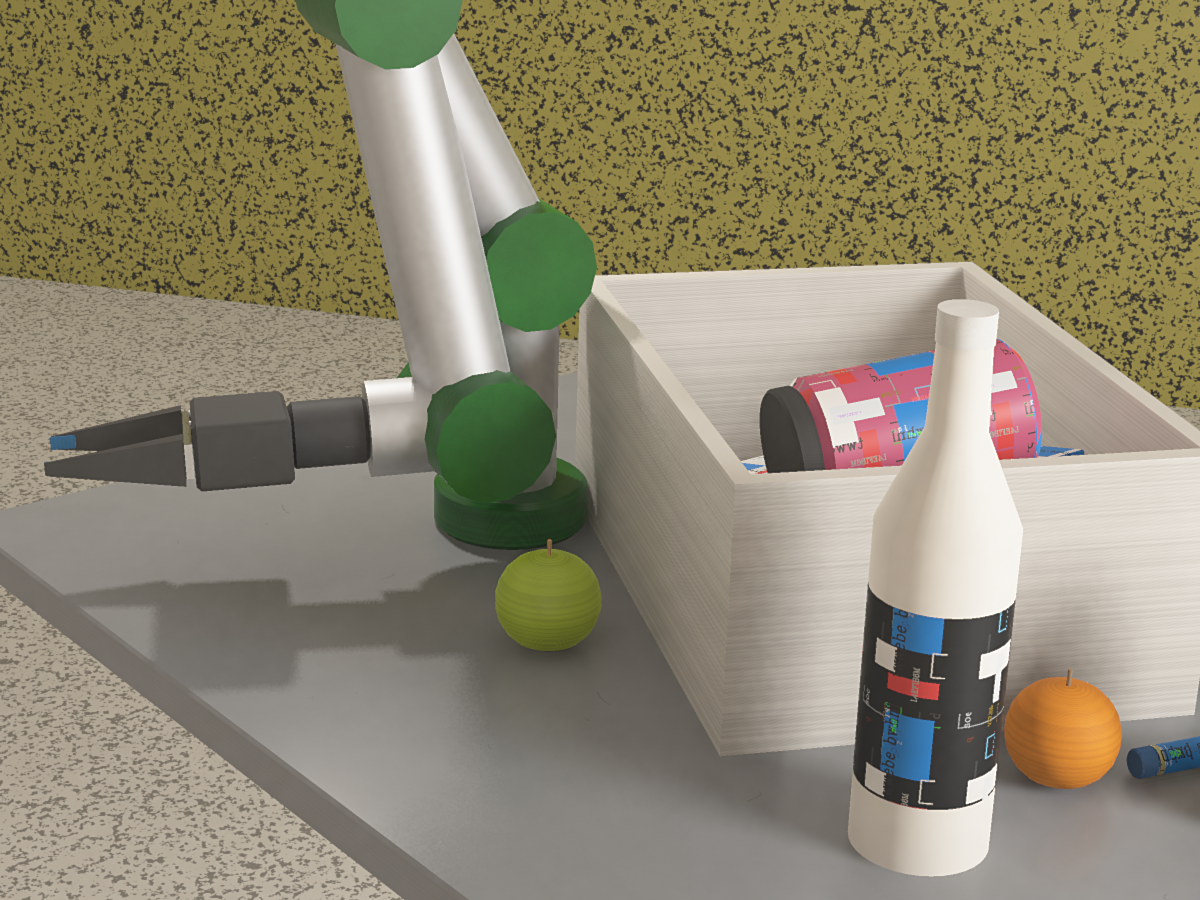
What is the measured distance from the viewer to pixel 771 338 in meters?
1.592

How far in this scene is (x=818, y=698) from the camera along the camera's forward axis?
49.39 inches

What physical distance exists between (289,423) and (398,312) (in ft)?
0.356

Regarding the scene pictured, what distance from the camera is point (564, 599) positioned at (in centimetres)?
134.0

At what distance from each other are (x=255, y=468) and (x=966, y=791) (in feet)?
1.677

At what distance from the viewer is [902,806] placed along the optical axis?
3.705 ft

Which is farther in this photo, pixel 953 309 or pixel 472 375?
pixel 472 375

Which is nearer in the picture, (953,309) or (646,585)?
(953,309)

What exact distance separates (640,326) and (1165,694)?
0.469m

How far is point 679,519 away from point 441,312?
21.9 cm

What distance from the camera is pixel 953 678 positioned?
1.098m

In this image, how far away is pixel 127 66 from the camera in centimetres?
419.7

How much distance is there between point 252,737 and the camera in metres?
1.259

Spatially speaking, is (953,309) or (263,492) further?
(263,492)

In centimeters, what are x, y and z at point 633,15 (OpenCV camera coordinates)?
(6.0, -78.3, 390.5)

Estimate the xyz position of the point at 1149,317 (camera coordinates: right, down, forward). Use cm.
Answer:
(97.8, -23.6, 385.3)

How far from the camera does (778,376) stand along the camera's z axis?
1604mm
